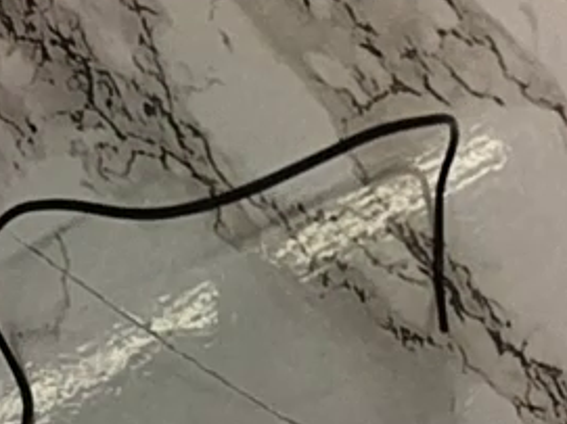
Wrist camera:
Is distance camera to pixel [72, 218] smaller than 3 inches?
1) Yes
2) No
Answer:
2)
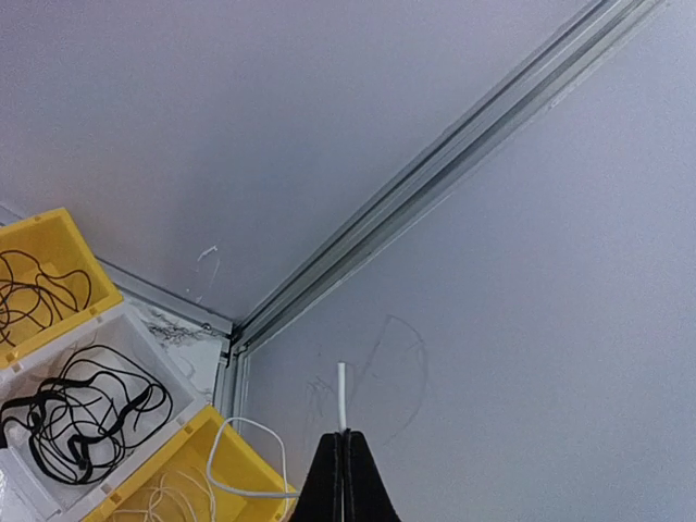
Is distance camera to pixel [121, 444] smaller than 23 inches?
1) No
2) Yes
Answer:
2)
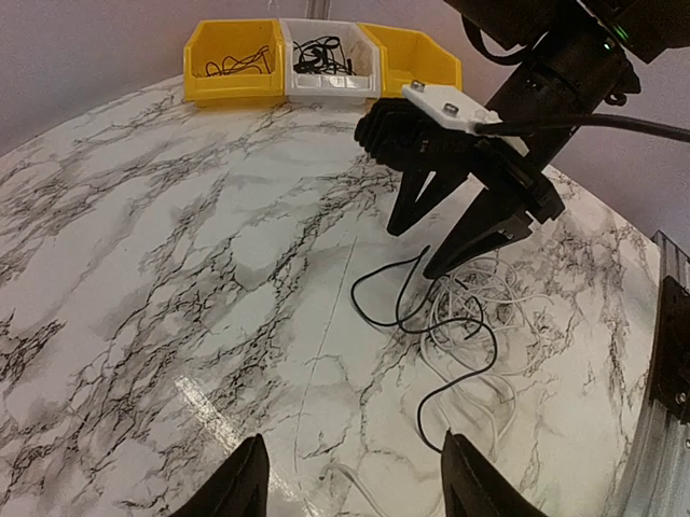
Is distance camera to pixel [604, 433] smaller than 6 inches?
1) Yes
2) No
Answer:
2)
